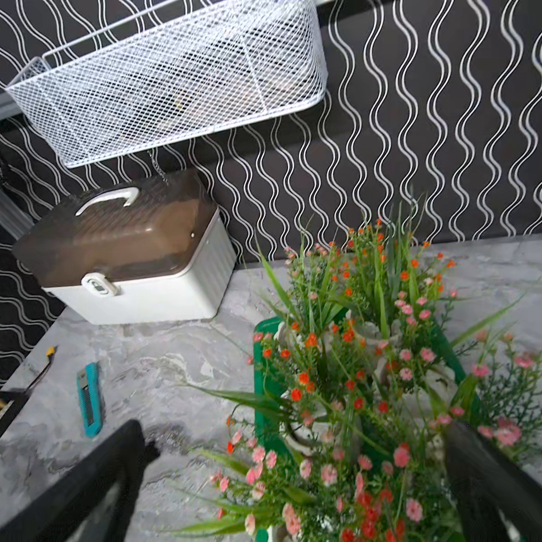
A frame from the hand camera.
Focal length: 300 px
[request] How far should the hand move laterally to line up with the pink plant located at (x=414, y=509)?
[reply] Right by 0.077 m
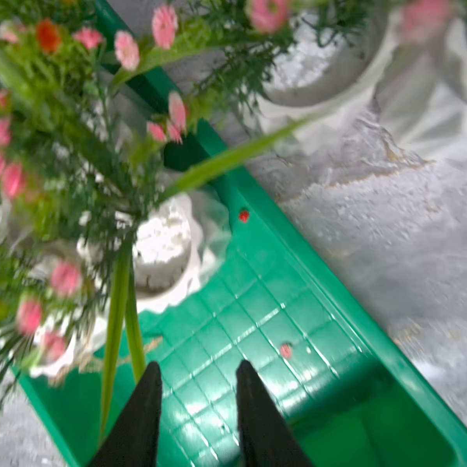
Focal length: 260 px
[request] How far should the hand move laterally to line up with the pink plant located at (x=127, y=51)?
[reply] Left by 0.025 m
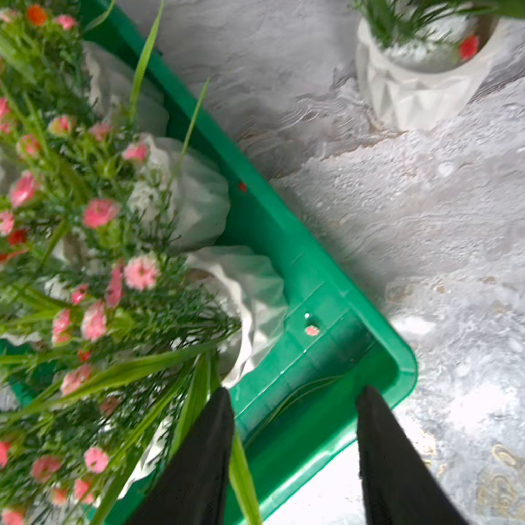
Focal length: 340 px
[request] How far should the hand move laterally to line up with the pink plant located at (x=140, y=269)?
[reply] Left by 0.052 m
